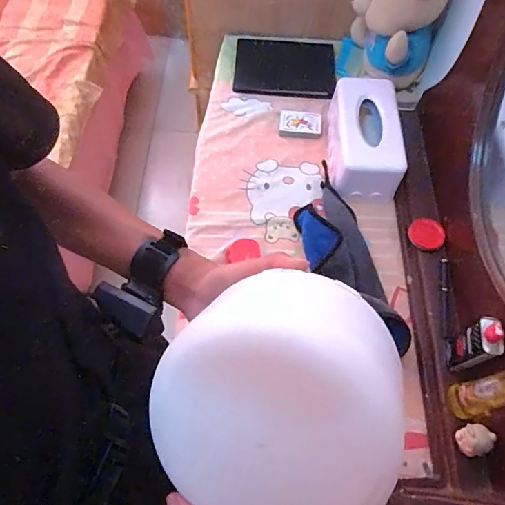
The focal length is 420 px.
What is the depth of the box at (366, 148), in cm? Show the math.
Edges: (367, 77), (366, 199)
Physical size ≈ 25.0 cm
Size in the image = sqrt((367 - 366)^2 + (199 - 77)^2) = 122 px
Distance = focal length * physical size / size in the image = 420 * 25.0 / 122 = 86.1 cm
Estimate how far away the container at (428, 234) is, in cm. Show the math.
Edges: (407, 235), (445, 235)
Physical size ≈ 7.2 cm
Size in the image = 445 - 407 = 38 px
Distance = focal length * physical size / size in the image = 420 * 7.2 / 38 = 79.6 cm
